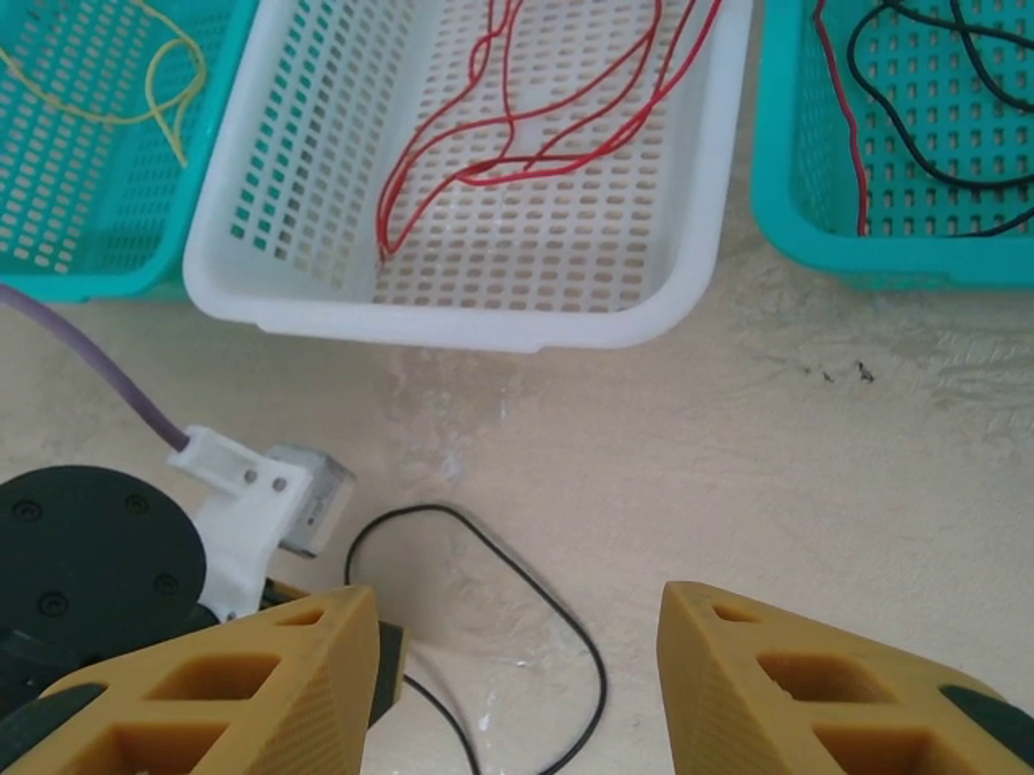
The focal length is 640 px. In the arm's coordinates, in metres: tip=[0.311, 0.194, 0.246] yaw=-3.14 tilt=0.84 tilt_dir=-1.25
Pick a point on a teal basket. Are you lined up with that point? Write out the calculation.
Teal basket: pixel (975, 136)
Where the gripper would land if lowered straight down: (685, 599)
Offset right in the image ≈ 0.156 m
Offset up in the image ≈ 0.215 m
Image right, in the arm's axes = (cos(yaw), sin(yaw)) = (cos(-3.14), sin(-3.14)) = (-1.000, -0.002)
Image up, in the arm's axes = (-sin(yaw), cos(yaw)) = (0.002, -1.000)
Move = offset right × image right + offset up × image up = 0.156 × (-1.000, -0.002) + 0.215 × (0.002, -1.000) = (-0.156, -0.215) m
Target = tip + move = (0.311, 0.194) + (-0.156, -0.215) = (0.155, -0.021) m
Length of the move = √((-0.156)² + (-0.215)²) = 0.266 m
Lined up (within 0.02 m)? 0.266 ≥ 0.02, so no
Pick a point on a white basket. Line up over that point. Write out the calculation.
White basket: pixel (593, 257)
Where the gripper would land if lowered straight down: (685, 599)
Offset right in the image ≈ -0.035 m
Offset up in the image ≈ 0.182 m
Image right, in the arm's axes = (cos(yaw), sin(yaw)) = (cos(-3.14), sin(-3.14)) = (-1.000, -0.002)
Image up, in the arm's axes = (-sin(yaw), cos(yaw)) = (0.002, -1.000)
Move = offset right × image right + offset up × image up = -0.035 × (-1.000, -0.002) + 0.182 × (0.002, -1.000) = (0.035, -0.182) m
Target = tip + move = (0.311, 0.194) + (0.035, -0.182) = (0.346, 0.012) m
Length of the move = √(0.035² + (-0.182)²) = 0.185 m
Lined up before the move (within 0.02 m)? 0.185 ≥ 0.02, so no
